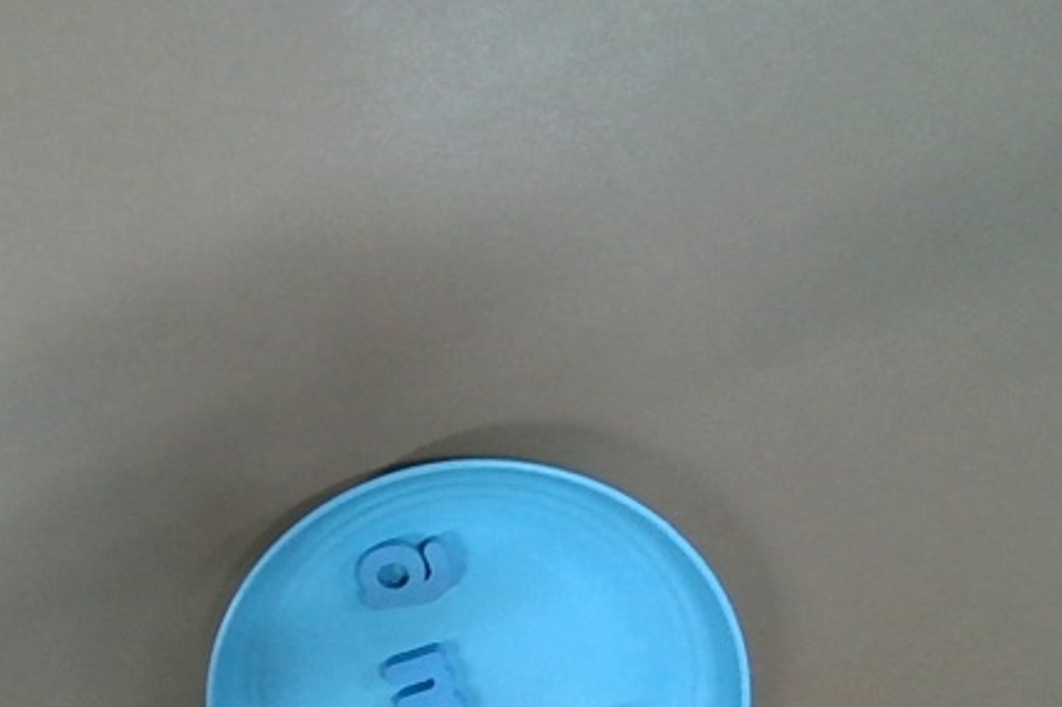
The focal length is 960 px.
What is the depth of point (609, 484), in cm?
32.2
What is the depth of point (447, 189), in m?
0.318
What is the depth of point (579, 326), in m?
0.331
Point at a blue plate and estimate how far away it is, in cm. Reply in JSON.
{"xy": [480, 668], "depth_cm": 36.8}
